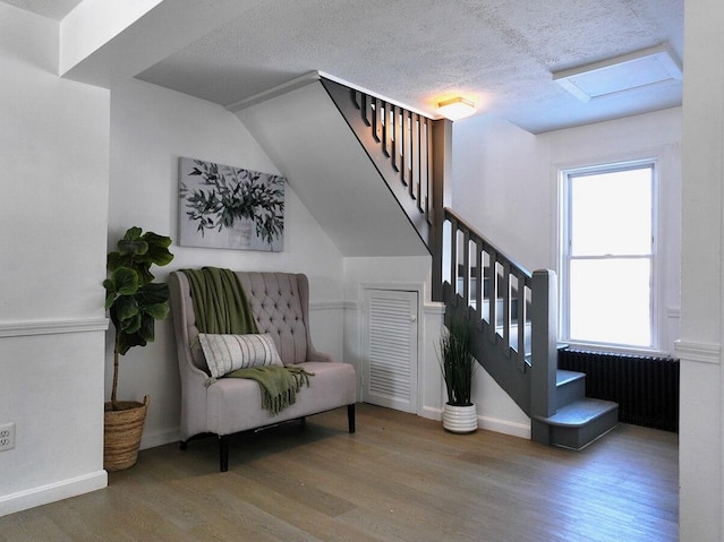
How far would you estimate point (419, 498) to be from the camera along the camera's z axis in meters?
2.72

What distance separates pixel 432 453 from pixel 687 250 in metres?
2.07

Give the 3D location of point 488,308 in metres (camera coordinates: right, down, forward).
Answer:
(1.00, 0.30, 4.18)

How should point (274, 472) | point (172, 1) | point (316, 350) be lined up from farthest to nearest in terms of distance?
point (316, 350) → point (274, 472) → point (172, 1)

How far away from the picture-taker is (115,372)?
3.10m

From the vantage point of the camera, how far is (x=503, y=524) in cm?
245

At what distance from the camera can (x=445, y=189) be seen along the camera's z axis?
429 centimetres

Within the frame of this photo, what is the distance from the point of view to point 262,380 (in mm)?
3232

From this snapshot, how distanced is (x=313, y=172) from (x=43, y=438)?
2573mm

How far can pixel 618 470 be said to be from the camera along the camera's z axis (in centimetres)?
317

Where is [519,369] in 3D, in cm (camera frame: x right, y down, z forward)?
(113, 71, 380)

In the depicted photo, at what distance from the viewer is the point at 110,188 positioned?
11.1 ft

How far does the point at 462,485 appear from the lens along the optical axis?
2.89 meters

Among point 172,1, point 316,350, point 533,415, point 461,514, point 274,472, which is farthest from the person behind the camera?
point 316,350

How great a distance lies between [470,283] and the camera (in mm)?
4497

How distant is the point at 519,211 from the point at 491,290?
1371 millimetres

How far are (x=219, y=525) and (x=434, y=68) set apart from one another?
2.84 meters

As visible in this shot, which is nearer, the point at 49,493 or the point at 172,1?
the point at 172,1

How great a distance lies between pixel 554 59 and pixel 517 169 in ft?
6.08

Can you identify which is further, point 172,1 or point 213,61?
point 213,61

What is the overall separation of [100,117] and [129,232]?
667 millimetres

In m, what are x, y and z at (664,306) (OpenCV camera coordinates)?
(2.38, 0.28, 4.15)

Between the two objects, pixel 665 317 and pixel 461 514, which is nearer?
pixel 461 514
